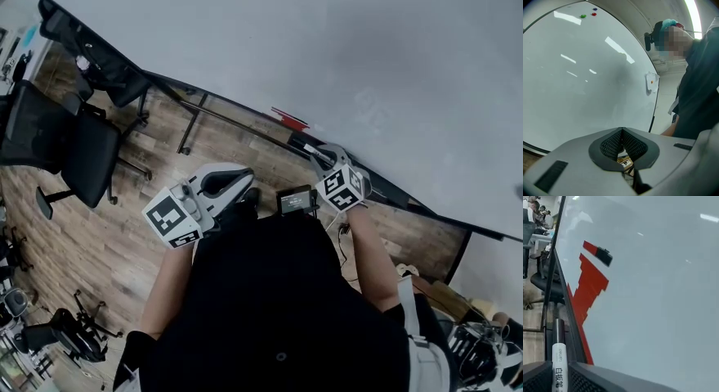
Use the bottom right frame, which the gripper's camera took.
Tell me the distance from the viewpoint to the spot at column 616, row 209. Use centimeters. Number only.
14.5
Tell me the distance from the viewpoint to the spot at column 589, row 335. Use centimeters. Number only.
14.8
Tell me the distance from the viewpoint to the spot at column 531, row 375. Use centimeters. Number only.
5.3
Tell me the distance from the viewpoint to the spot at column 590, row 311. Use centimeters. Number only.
15.8
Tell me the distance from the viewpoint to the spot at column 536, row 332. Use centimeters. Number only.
79.6
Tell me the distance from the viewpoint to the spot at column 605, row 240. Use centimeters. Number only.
15.9
